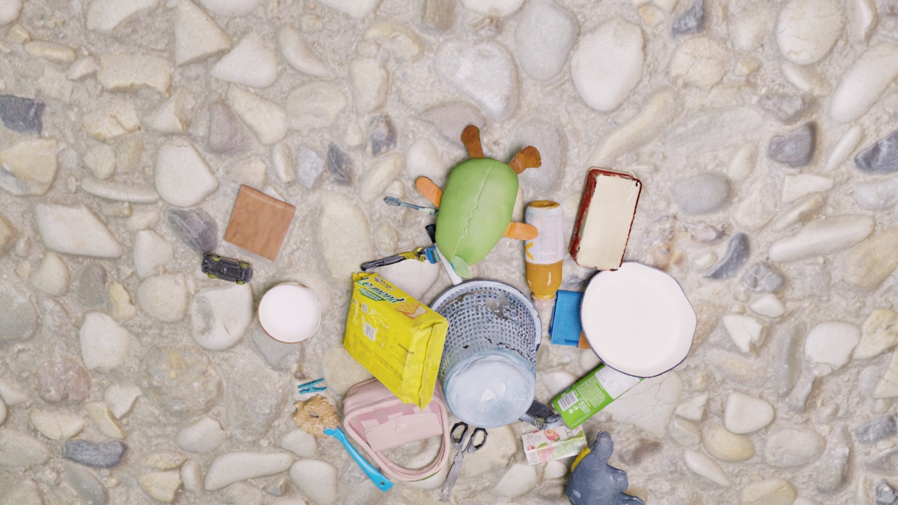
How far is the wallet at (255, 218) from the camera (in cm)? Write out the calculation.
Edge pixels: (231, 212), (286, 235)
Actual size parallel to the image plane ≈ 10.5 cm
Apparent size = √((286 - 231)² + (235 - 212)²) = 60 px
Focal length ≈ 640 px
Depth = focal length × actual size / apparent size = 640 × 10.5 / 60 = 112.0 cm
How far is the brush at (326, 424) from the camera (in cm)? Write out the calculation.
Edge pixels: (311, 397), (383, 491)
Actual size parallel to the image plane ≈ 23.3 cm
Apparent size = √((383 - 311)² + (491 - 397)²) = 118 px
Depth = focal length × actual size / apparent size = 640 × 23.3 / 118 = 126.4 cm
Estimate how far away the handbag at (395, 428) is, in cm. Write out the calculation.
Edge pixels: (344, 428), (449, 429)
Actual size parallel to the image plane ≈ 20.4 cm
Apparent size = √((449 - 344)² + (429 - 428)²) = 105 px
Depth = focal length × actual size / apparent size = 640 × 20.4 / 105 = 124.3 cm
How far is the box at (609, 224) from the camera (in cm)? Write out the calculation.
Edge pixels: (615, 170), (591, 268)
Actual size parallel to the image plane ≈ 17.5 cm
Apparent size = √((615 - 591)² + (268 - 170)²) = 101 px
Depth = focal length × actual size / apparent size = 640 × 17.5 / 101 = 110.9 cm
